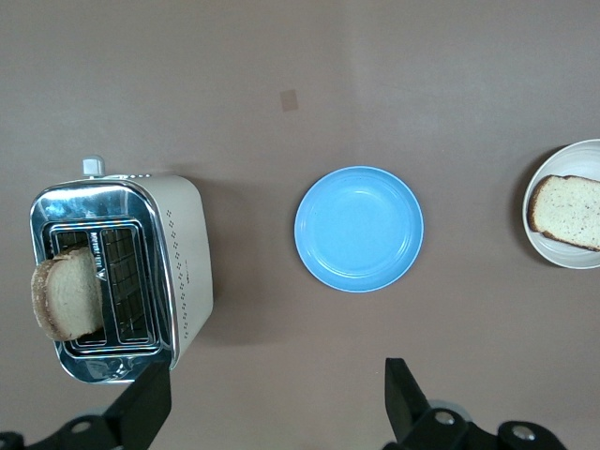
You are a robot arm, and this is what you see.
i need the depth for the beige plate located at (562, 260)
57.1 centimeters.
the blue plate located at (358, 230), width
20.1 centimeters.
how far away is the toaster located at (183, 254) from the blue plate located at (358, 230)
26.8 centimeters.
